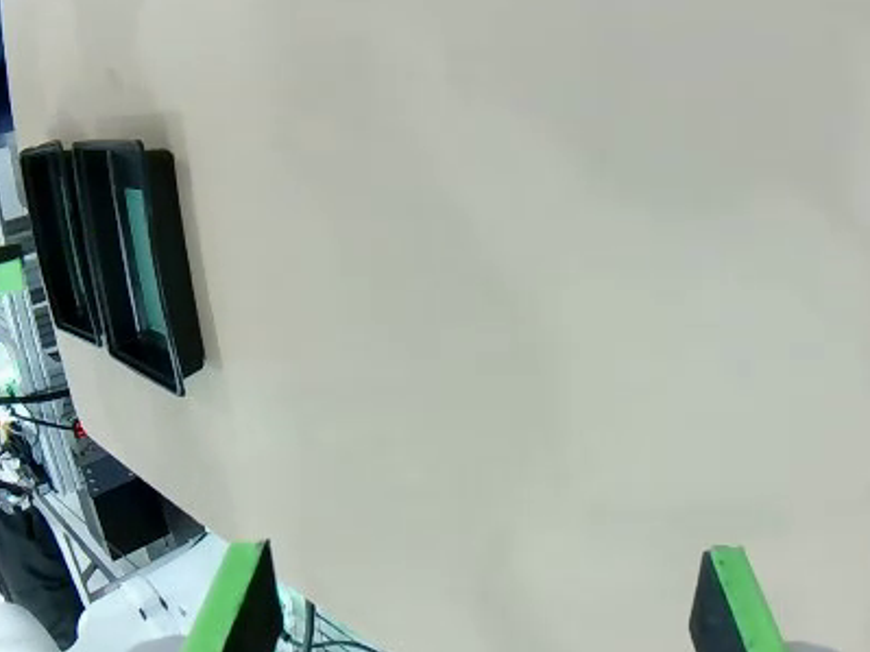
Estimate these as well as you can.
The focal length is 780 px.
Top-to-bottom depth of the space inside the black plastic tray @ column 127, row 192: 25 mm
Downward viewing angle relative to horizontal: 40°
